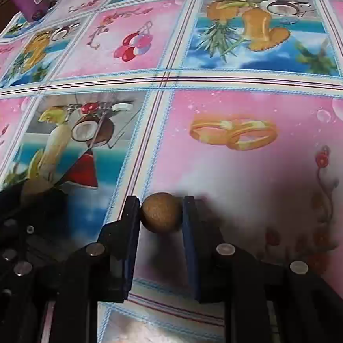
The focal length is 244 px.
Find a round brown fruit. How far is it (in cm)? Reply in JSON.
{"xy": [161, 211], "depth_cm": 11.0}
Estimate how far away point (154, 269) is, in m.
0.116
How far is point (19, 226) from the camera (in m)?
0.106
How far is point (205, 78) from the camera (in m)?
0.170
